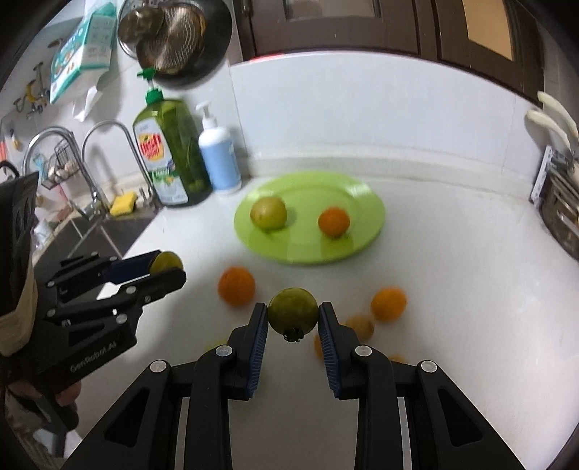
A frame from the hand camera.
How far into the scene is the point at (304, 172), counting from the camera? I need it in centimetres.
39.6 centimetres
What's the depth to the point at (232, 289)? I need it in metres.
0.217 metres
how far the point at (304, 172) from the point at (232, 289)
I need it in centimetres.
26.8 centimetres
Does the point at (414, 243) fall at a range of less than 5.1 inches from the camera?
No
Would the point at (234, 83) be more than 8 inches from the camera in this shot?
Yes
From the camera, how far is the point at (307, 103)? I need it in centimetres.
34.4 centimetres
